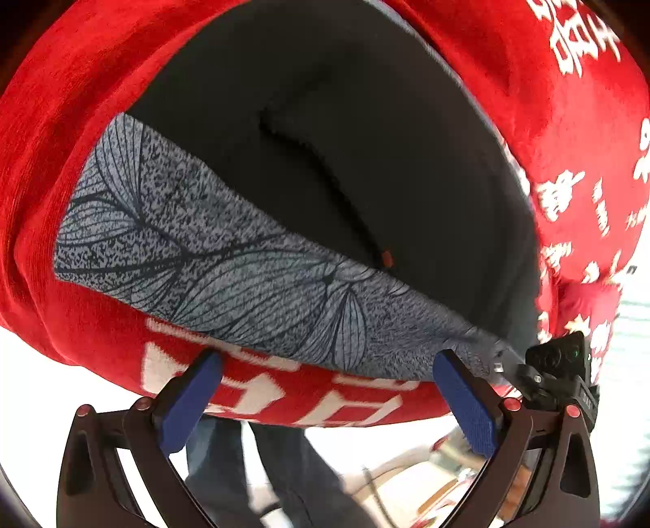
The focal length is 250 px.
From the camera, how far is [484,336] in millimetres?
219

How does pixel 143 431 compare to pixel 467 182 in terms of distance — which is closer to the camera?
pixel 143 431

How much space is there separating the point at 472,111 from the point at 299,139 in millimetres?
255

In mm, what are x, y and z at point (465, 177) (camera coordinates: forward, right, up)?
(179, 119, 82)

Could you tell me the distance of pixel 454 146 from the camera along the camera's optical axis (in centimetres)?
17.3

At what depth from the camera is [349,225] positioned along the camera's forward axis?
13.4 centimetres

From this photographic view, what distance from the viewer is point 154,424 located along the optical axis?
55mm

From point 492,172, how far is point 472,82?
228 mm

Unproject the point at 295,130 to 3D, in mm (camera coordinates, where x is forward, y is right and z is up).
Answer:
(114, -16, 74)

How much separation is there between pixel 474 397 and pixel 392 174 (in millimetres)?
131

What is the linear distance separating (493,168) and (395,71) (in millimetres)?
161

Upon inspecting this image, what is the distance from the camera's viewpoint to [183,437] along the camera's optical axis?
0.220ft

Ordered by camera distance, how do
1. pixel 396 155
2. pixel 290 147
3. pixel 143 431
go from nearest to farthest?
pixel 143 431, pixel 290 147, pixel 396 155

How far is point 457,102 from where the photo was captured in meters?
0.19

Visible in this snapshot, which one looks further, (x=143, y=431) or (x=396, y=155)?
(x=396, y=155)

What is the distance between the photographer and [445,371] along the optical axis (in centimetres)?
9.9

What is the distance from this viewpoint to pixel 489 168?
0.21 metres

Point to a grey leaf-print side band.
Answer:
(228, 268)
